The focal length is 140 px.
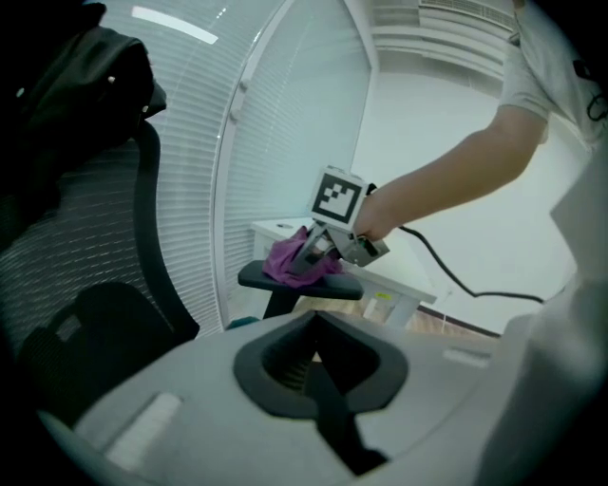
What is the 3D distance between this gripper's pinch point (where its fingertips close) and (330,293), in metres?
0.141

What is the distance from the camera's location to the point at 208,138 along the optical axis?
0.291 meters

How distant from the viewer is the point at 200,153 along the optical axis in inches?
11.64

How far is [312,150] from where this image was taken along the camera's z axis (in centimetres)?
68.0

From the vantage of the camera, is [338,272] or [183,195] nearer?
[338,272]

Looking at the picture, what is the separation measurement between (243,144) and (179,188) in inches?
9.51

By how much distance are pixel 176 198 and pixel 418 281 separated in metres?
0.682

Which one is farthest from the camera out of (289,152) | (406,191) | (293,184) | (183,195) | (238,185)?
(293,184)

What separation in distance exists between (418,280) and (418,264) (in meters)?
0.167

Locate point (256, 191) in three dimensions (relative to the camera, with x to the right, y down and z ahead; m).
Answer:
(-0.193, -0.195, 0.511)

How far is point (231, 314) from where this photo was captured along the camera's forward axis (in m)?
0.600

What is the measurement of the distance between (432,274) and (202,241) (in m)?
1.699

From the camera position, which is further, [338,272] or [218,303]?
[218,303]

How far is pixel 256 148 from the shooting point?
434 millimetres

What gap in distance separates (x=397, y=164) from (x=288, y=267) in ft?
4.458

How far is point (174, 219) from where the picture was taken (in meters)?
0.309

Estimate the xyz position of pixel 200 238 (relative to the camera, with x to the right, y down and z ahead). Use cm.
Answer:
(-33.6, -1.2, 39.5)

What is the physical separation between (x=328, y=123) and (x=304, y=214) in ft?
1.875

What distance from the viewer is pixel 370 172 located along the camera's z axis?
1154 mm

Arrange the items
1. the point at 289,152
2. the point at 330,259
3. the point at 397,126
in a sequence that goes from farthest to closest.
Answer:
the point at 397,126 > the point at 289,152 > the point at 330,259

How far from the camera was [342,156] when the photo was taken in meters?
0.986

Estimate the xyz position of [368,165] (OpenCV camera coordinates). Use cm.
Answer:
(55.7, -70.0, 115.3)

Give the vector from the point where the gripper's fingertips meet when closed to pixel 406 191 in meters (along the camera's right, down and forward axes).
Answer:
(0.123, -0.121, 0.051)

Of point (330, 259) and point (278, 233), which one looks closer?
point (330, 259)

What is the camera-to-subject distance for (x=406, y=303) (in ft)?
1.003

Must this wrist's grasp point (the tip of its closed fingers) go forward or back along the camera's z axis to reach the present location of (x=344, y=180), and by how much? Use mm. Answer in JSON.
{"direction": "forward", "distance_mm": 55}

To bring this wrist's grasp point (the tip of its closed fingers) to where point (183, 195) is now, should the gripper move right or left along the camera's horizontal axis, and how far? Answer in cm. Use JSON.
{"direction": "left", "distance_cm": 34.1}
